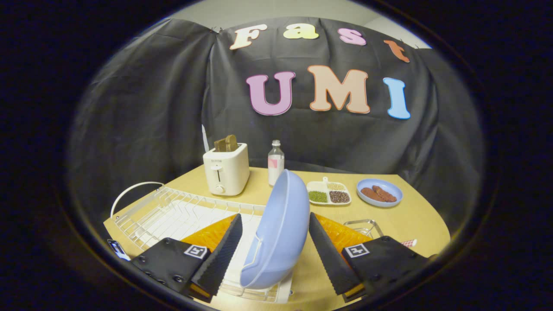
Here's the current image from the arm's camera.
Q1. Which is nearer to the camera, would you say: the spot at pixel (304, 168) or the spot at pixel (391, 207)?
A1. The spot at pixel (391, 207) is closest.

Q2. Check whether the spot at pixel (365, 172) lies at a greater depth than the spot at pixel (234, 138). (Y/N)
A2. Y

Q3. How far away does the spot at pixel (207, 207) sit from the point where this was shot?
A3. Close to 14.5 inches.

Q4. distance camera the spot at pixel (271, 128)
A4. Around 34.4 inches.

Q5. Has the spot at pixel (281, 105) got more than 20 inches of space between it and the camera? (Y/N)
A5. Y

